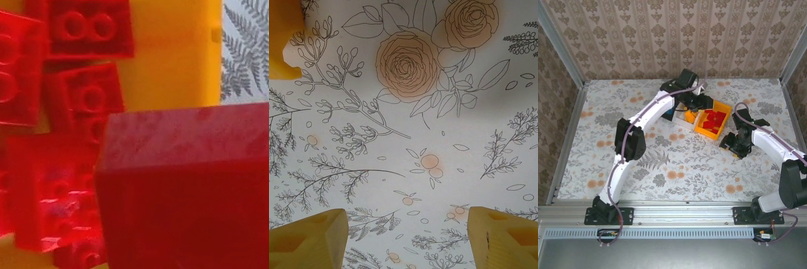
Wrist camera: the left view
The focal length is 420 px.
i need the depth for the orange-yellow rectangular plastic bin near [175, 8]
[1] 12.4 cm
[2] 19.5 cm
[3] 5.0 cm
[4] 7.8 cm
Answer: [2] 19.5 cm
Work out how far the small red plastic brick near [207, 191] is from the orange-yellow rectangular plastic bin near [175, 8].
[1] 15.2 cm
[2] 27.7 cm
Answer: [1] 15.2 cm
Which is at a greater distance from the camera, the surface at [92, 200] or the small red plastic brick near [207, 191]?
[1] the small red plastic brick near [207, 191]
[2] the surface at [92, 200]
Answer: [2] the surface at [92, 200]
Find the distance between the surface at [87, 195] and the camera.
[1] 18.9 cm
[2] 40.3 cm
[3] 27.6 cm
Answer: [1] 18.9 cm
